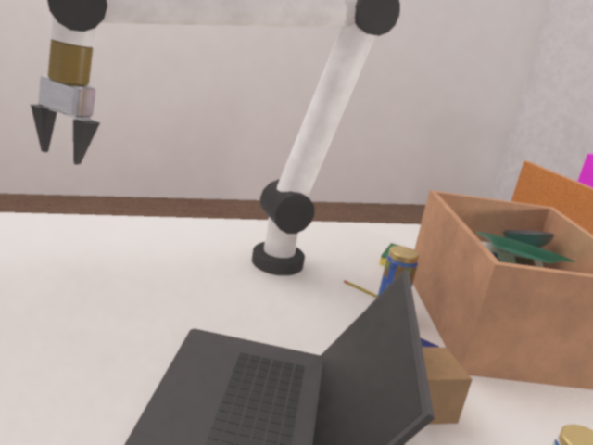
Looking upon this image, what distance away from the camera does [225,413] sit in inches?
30.87

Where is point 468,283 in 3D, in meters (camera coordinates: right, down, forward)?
(0.312, 0.110, 1.015)

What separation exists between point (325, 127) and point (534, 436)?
68.4 centimetres

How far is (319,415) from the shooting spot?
79.0 cm

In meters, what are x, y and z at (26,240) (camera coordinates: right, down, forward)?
(-0.599, 0.040, 1.205)

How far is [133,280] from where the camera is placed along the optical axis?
3.671 feet

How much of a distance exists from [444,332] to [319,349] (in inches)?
10.58

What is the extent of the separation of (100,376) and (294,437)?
0.308 metres

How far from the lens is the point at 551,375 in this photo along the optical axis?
3.305ft

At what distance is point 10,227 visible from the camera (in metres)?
1.252

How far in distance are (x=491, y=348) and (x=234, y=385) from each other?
45.9 cm

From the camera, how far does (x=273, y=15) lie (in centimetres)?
104.0

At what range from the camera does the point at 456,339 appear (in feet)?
3.392

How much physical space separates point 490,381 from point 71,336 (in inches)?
28.81

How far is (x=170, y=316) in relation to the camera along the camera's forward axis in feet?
3.335

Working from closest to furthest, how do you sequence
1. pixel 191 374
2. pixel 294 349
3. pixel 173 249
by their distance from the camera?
pixel 191 374
pixel 294 349
pixel 173 249

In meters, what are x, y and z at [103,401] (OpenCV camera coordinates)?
(-0.277, 0.257, 0.781)

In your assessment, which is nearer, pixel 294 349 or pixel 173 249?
pixel 294 349

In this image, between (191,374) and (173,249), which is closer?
(191,374)

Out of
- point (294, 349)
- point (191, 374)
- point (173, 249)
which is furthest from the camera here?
point (173, 249)

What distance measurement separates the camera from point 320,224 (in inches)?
62.80

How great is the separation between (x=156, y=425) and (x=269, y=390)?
18.2 centimetres
